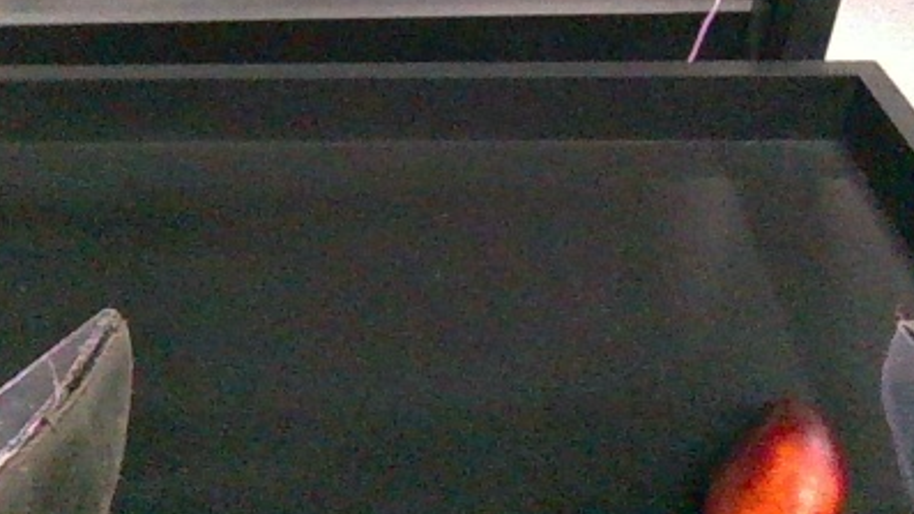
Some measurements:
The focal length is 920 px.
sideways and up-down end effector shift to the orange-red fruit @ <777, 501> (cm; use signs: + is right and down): (+17.0, +32.5)
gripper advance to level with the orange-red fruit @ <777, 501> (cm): 24.0
